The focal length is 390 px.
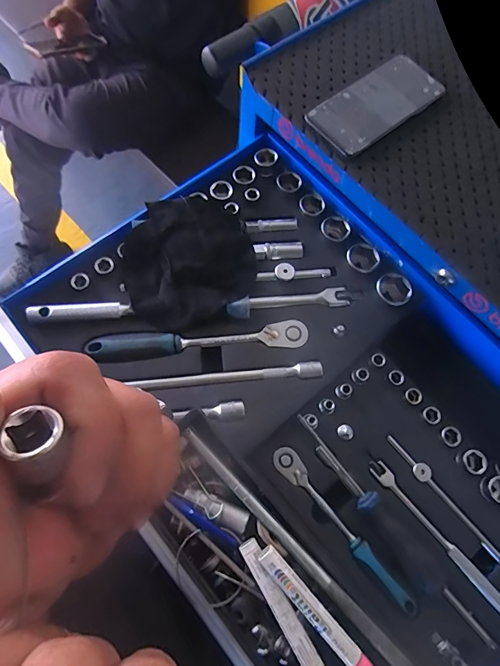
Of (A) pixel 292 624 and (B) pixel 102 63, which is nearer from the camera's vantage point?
(A) pixel 292 624

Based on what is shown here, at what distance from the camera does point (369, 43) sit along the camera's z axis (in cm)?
48.4

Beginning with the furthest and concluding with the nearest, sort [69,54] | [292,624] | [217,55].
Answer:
1. [69,54]
2. [217,55]
3. [292,624]

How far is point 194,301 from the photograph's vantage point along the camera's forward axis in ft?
1.42

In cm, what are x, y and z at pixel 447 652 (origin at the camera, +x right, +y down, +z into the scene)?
(17.8, 28.9, 35.3)

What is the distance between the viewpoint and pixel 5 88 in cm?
93.5

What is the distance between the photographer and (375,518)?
37.8 cm

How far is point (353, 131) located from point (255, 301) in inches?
8.34

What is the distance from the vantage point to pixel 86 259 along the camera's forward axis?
1.468ft

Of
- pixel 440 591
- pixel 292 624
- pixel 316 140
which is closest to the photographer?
pixel 292 624

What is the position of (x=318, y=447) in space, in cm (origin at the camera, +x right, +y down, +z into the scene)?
(7.1, 11.9, 40.5)

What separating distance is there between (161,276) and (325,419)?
0.788 ft

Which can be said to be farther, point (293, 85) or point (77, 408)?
point (293, 85)

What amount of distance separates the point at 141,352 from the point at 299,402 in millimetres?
179

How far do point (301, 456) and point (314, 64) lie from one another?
17.86 inches

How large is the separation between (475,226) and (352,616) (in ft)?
1.24

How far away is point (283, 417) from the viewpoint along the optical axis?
1.335 ft

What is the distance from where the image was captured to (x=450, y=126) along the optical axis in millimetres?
448

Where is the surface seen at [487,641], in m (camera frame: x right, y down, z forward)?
(0.220, 0.285, 0.361)

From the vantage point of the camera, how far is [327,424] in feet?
1.36

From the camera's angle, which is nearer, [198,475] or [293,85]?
[198,475]

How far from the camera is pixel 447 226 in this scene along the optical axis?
400mm

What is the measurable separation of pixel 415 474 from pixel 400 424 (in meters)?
0.05
